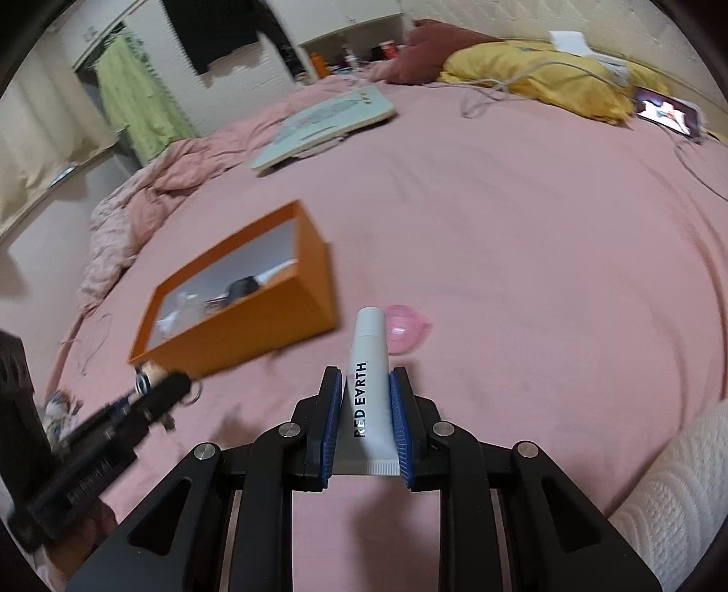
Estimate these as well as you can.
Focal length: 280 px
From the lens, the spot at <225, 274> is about 314 mm away.
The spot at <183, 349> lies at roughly 218 mm from the camera.
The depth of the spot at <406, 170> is 345 mm.
